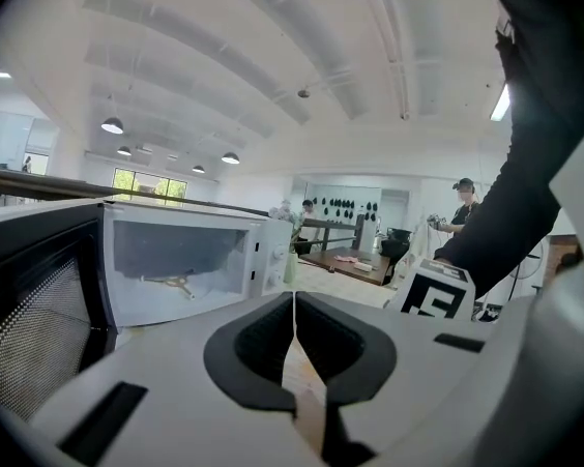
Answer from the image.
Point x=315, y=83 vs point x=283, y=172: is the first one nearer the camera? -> Yes
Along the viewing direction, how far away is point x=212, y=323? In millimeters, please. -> Around 68mm
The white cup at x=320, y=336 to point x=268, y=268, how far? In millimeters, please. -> Not in the image
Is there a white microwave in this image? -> Yes
